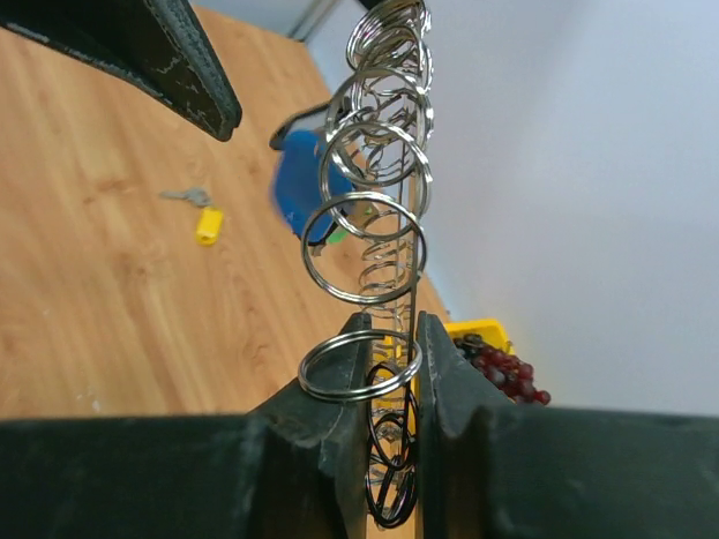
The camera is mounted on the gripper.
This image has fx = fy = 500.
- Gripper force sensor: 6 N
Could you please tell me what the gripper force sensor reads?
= The gripper force sensor reads 6 N.
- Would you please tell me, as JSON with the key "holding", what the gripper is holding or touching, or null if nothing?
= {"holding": "row of looped metal wire rings"}
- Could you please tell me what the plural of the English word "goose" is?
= The plural of "goose" is "geese".
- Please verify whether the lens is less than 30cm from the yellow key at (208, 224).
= no
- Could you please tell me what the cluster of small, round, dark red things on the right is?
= A bunch of grapes
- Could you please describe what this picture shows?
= A dark gripper is closed around a row of looped metal rings above a wooden surface, with a key on a yellow tag, a blue object, and grapes by a yellow container in the background.
